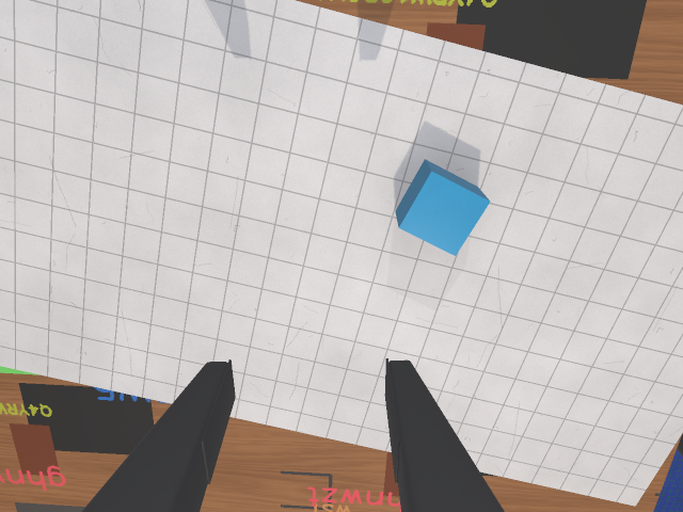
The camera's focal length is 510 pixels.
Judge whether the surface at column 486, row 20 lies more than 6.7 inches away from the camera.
yes
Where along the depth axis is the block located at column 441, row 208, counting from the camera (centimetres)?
I'd estimate 21.8 centimetres.
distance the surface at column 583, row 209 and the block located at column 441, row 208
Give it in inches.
They're about 3.0 inches apart.
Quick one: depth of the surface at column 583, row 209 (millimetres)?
Maybe 242 millimetres.
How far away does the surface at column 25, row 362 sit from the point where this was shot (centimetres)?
Somewhere near 28.8 centimetres.
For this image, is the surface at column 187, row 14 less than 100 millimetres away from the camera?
no
